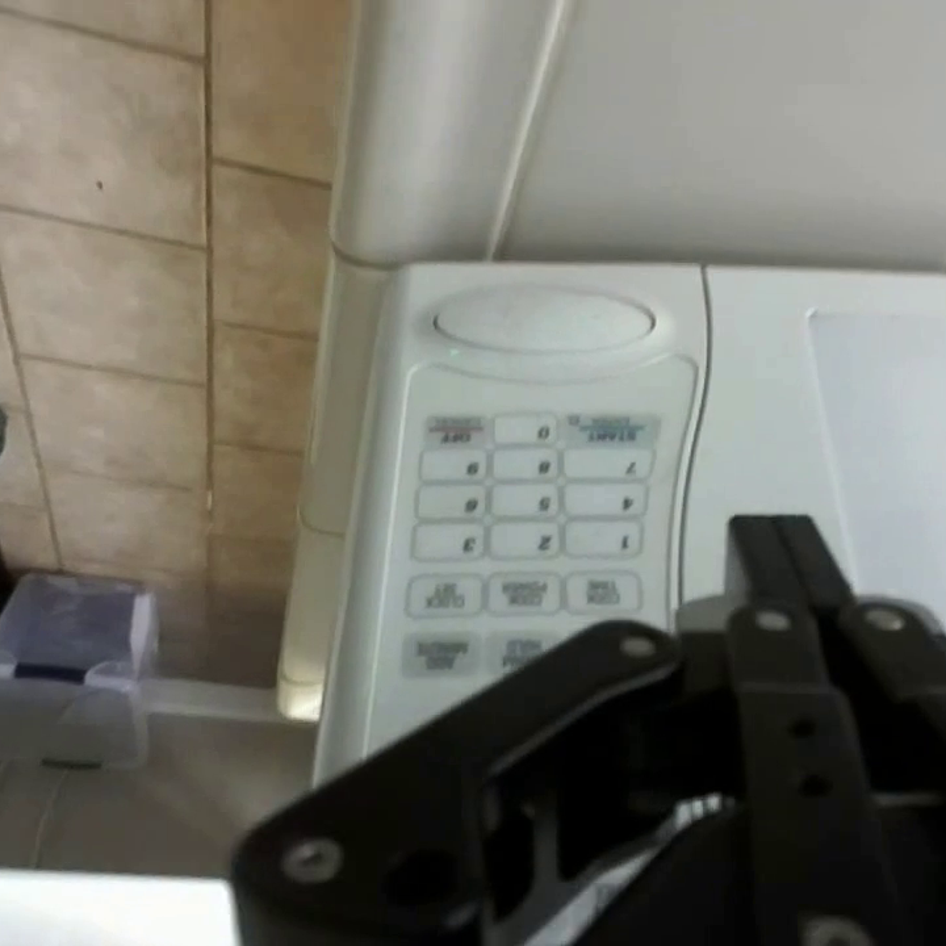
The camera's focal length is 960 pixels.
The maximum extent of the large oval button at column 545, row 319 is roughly 6.5 centimeters.
